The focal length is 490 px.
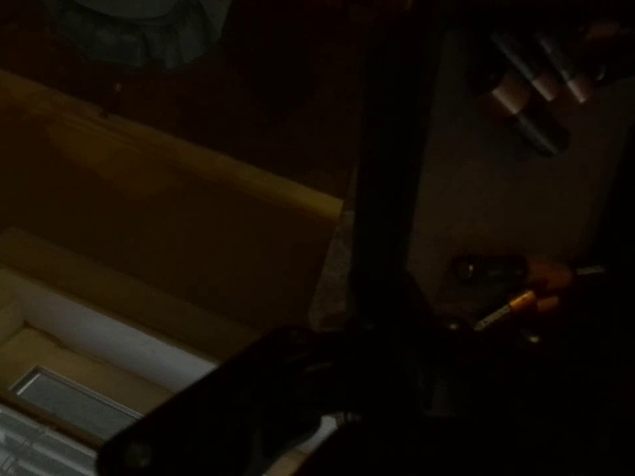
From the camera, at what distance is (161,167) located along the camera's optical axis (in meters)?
0.96

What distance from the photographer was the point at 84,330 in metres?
0.62

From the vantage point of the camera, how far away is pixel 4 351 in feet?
2.04

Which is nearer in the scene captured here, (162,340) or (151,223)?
(162,340)

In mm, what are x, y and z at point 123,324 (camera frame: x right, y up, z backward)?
(-242, -108, -594)

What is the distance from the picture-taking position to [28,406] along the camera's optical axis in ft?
1.84

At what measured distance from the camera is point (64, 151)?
932 mm

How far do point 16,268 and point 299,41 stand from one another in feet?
1.86

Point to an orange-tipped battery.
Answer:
(507, 309)

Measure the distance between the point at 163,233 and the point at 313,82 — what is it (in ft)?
1.22

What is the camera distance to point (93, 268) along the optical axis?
67.8cm

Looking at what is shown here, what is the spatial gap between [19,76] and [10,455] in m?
0.93

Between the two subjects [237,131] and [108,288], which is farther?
[237,131]

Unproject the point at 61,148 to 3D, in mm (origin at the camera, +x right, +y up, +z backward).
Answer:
(-507, 178, -941)

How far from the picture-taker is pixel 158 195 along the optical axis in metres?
0.89

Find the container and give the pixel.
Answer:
(389, 178)

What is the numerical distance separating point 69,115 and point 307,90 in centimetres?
54.1

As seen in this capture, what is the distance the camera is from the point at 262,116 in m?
0.93
